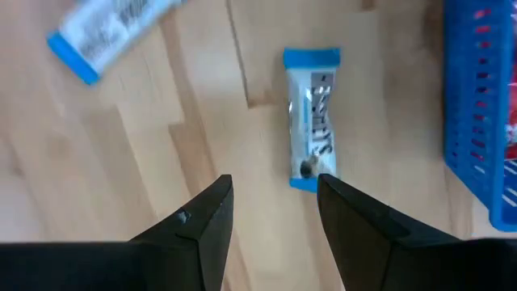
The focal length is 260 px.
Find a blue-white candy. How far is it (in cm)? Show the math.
Location: (313, 121)
Edge pixels: (312, 49), (312, 191)
Apparent size = 191 - 49 = 142 px
Actual size: about 8.9 cm
Distance = focal length * actual size / apparent size = 260 * 8.9 / 142 = 16.3 cm
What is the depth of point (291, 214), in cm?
19.3
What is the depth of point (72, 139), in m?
0.184
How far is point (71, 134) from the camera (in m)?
0.183
